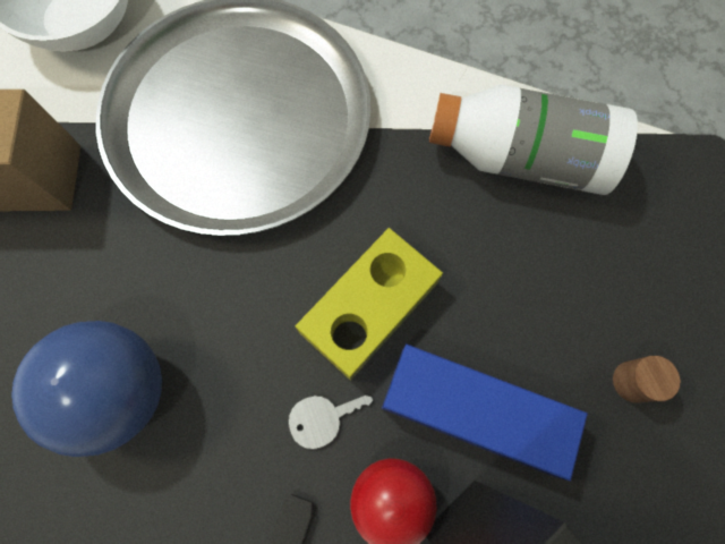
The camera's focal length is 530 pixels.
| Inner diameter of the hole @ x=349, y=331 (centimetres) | 2.0 |
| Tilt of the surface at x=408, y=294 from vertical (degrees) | 90 |
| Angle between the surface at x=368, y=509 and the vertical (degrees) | 52 |
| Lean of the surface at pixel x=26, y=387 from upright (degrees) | 64 |
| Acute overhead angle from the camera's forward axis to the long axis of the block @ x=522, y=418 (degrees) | 71 |
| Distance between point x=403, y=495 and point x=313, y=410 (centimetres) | 7.2 |
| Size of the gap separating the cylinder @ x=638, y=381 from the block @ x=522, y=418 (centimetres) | 3.2 |
